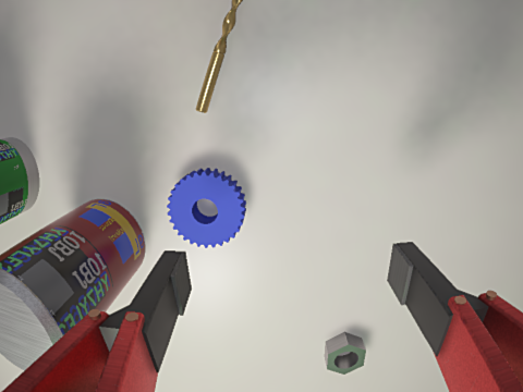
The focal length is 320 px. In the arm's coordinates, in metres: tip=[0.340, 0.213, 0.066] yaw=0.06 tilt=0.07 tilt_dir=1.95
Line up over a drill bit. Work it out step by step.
Drill bit: pixel (217, 60)
Going straight down, the gripper lands at: (285, 216)
Gap right in the picture ≈ -0.040 m
Gap up in the picture ≈ 0.107 m
Picture right, in the arm's axes = (cos(yaw), sin(yaw)) = (cos(0.06), sin(0.06)) = (0.998, 0.060)
Picture up, in the arm's axes = (-sin(yaw), cos(yaw)) = (-0.060, 0.998)
Move = gap right × picture right + gap up × picture up = -0.040 × (0.998, 0.060) + 0.107 × (-0.060, 0.998) = (-0.046, 0.104) m
New position = tip + move = (0.340, 0.213) + (-0.046, 0.104) = (0.294, 0.317) m
Length of the move = √((-0.046)² + 0.104²) = 0.114 m
Lined up to begin with (within 0.02 m)? 0.114 ≥ 0.02, so no
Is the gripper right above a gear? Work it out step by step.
Gear: pixel (201, 222)
Going straight down, the gripper lands at: (285, 216)
Gap right in the picture ≈ -0.056 m
Gap up in the picture ≈ 0.002 m
Picture right, in the arm's axes = (cos(yaw), sin(yaw)) = (cos(0.06), sin(0.06)) = (0.998, 0.060)
Picture up, in the arm's axes = (-sin(yaw), cos(yaw)) = (-0.060, 0.998)
Move = gap right × picture right + gap up × picture up = -0.056 × (0.998, 0.060) + 0.002 × (-0.060, 0.998) = (-0.056, -0.001) m
New position = tip + move = (0.340, 0.213) + (-0.056, -0.001) = (0.284, 0.212) m
Length of the move = √((-0.056)² + (-0.001)²) = 0.056 m
Lined up (within 0.02 m)? 0.056 ≥ 0.02, so no
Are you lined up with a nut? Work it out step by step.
Nut: pixel (347, 359)
Going straight down, the gripper lands at: (285, 216)
Gap right in the picture ≈ 0.052 m
Gap up in the picture ≈ -0.132 m
Picture right, in the arm's axes = (cos(yaw), sin(yaw)) = (cos(0.06), sin(0.06)) = (0.998, 0.060)
Picture up, in the arm's axes = (-sin(yaw), cos(yaw)) = (-0.060, 0.998)
Move = gap right × picture right + gap up × picture up = 0.052 × (0.998, 0.060) + (-0.132) × (-0.060, 0.998) = (0.060, -0.129) m
New position = tip + move = (0.340, 0.213) + (0.060, -0.129) = (0.400, 0.084) m
Length of the move = √(0.060² + (-0.129)²) = 0.142 m
Lined up (within 0.02 m)? 0.142 ≥ 0.02, so no
